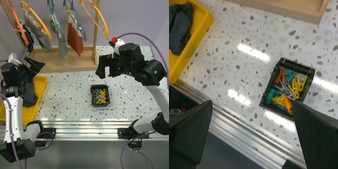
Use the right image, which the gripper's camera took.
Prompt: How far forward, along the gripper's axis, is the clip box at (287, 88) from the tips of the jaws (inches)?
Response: 8.8 inches ahead.

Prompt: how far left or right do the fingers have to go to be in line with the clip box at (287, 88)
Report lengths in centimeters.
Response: 12.1 centimeters right, roughly.

